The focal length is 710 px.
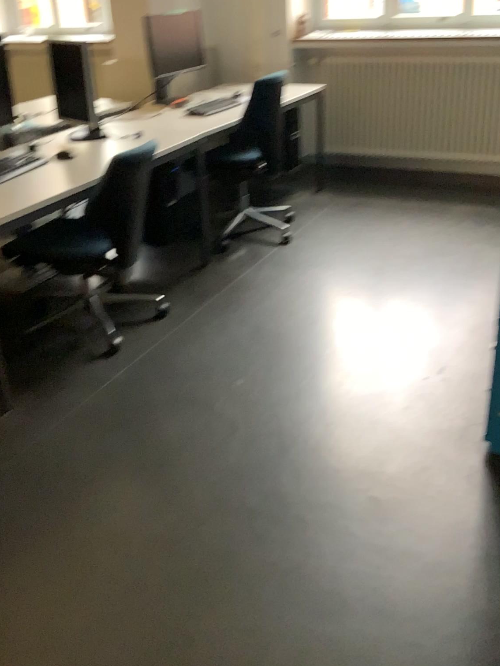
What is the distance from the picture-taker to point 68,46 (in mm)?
3367

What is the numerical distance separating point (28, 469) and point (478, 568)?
55.1 inches

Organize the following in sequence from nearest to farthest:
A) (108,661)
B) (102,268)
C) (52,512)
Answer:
(108,661) < (52,512) < (102,268)

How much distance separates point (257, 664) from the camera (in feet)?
5.58

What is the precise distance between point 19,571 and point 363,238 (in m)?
2.72

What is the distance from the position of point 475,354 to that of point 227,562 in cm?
145

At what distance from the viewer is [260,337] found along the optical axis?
10.1 ft

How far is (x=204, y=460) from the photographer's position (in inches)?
92.4

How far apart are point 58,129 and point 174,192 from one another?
71 cm

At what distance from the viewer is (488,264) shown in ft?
11.9

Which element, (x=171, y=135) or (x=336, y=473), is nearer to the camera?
(x=336, y=473)

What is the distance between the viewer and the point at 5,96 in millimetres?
3049

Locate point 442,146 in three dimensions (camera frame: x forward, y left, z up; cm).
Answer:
(493, -135, 131)

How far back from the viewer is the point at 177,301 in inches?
135

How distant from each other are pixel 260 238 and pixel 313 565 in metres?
2.47

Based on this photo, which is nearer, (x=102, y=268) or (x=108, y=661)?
(x=108, y=661)

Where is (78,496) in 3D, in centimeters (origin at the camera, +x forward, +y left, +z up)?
(221, 53, -51)

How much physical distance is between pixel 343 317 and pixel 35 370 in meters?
1.36

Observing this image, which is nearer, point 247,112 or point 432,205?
point 247,112

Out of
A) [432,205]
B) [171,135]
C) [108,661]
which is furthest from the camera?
[432,205]

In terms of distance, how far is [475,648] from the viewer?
1.69 meters

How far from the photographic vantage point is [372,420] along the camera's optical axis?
8.21ft

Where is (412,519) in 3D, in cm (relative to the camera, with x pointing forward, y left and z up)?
(208, -47, -53)
